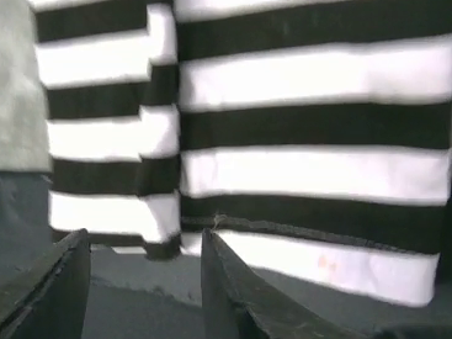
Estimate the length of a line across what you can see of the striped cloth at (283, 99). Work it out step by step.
Actual span ≈ 18.0 cm
Edges: (48, 99), (451, 99)
Span in the image = 451 - 48 = 403 px
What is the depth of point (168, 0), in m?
0.194
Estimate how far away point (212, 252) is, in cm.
12.5
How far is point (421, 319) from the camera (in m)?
0.194
